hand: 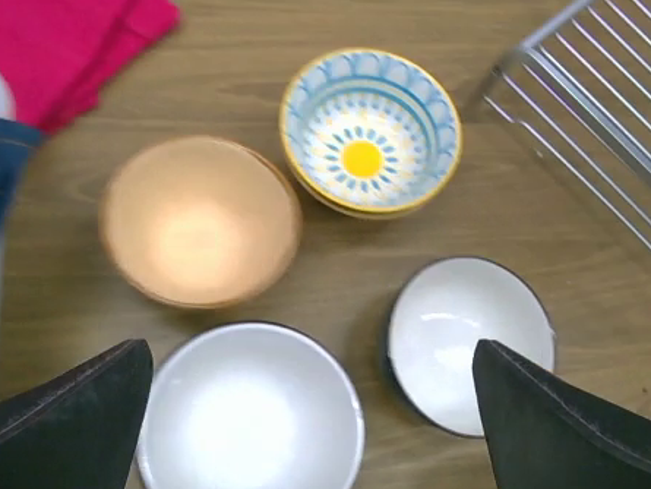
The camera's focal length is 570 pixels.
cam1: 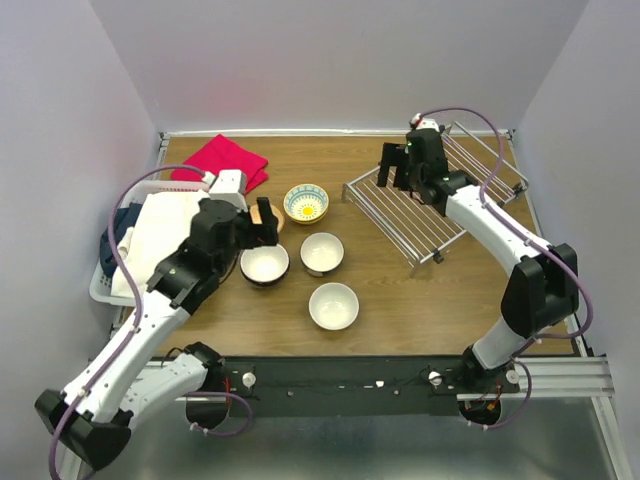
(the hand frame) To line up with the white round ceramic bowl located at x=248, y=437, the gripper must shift left.
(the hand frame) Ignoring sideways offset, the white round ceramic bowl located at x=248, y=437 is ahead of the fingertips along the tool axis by 7.1 centimeters.
